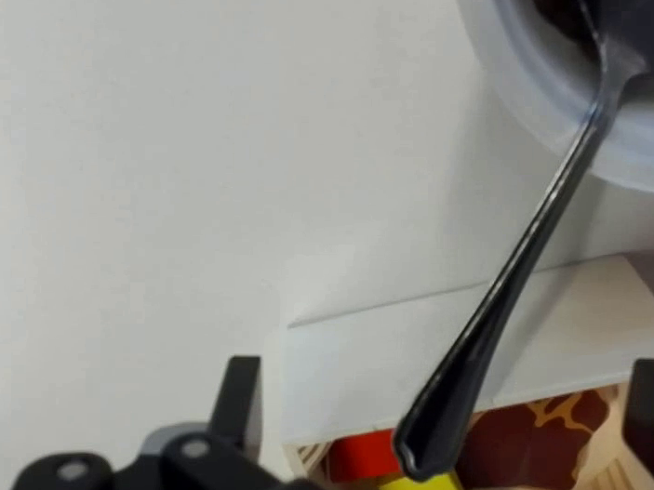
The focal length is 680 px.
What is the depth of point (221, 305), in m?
0.272
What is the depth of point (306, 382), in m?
0.248
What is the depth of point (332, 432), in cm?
22.5
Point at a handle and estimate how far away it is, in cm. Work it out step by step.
Pixel: (431, 430)
Edge pixels: (410, 476), (617, 62)
Size in pixels = √((617 - 410)² + (476 - 62)²) = 463 px
True size ≈ 12.4 cm
Depth = focal length · true size / size in pixels = 680 · 12.4 / 463 = 18.2 cm
